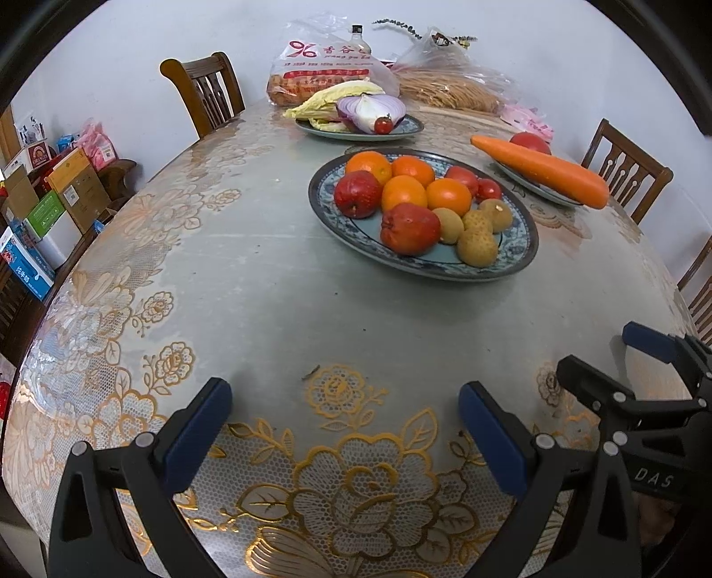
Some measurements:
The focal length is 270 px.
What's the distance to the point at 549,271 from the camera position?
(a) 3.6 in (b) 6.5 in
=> (b)
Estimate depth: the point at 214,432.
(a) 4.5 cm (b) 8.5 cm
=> (b)
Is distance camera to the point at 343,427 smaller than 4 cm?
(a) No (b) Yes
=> (a)
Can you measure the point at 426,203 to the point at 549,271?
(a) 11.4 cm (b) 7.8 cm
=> (a)
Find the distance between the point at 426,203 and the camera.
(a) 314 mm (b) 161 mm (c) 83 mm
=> (b)
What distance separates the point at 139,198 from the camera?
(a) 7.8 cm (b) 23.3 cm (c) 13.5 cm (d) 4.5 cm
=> (b)
